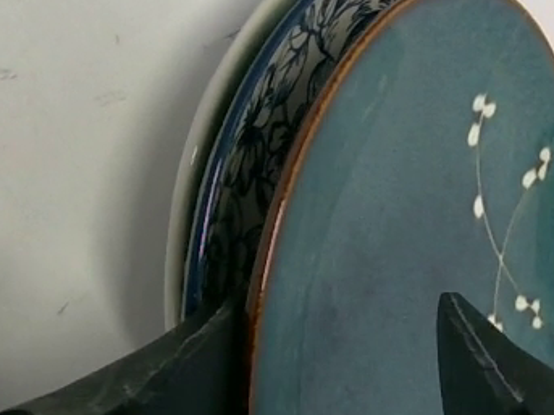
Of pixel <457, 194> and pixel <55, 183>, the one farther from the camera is pixel <457, 194>.
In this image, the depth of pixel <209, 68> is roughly 0.19m.
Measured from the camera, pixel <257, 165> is 0.15m away.
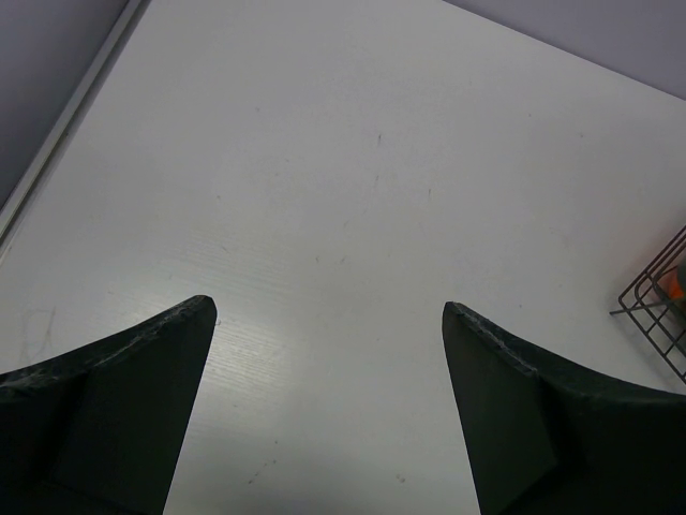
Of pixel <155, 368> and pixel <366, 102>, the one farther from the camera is pixel <366, 102>.
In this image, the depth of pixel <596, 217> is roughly 0.53m.
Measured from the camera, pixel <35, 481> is 0.07m away.
